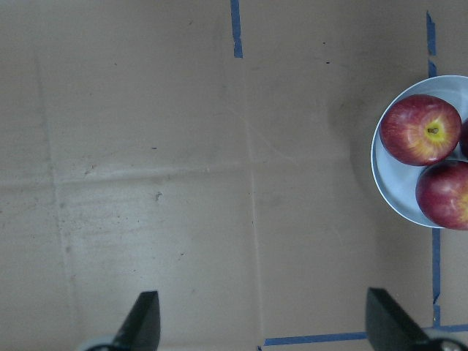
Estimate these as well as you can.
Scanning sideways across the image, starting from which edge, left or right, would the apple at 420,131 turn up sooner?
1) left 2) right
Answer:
2) right
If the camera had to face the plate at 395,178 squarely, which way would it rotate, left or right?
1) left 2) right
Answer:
2) right
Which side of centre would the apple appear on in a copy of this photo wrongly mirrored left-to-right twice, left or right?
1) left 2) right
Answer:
2) right
